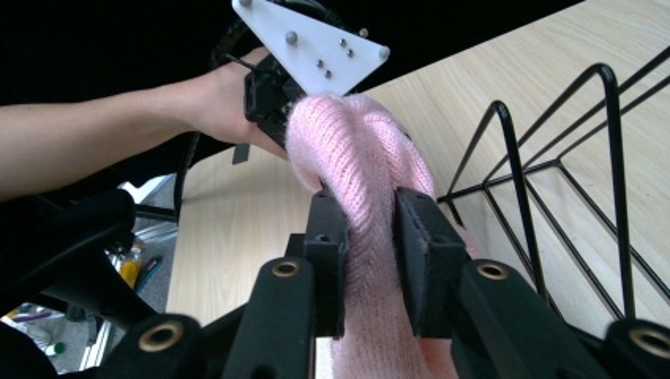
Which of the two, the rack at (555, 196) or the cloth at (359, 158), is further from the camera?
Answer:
rack
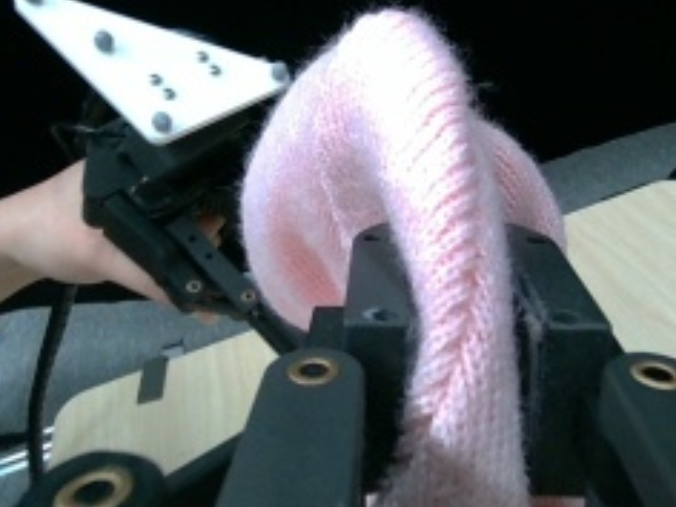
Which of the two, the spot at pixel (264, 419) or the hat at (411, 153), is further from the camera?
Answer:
hat at (411, 153)
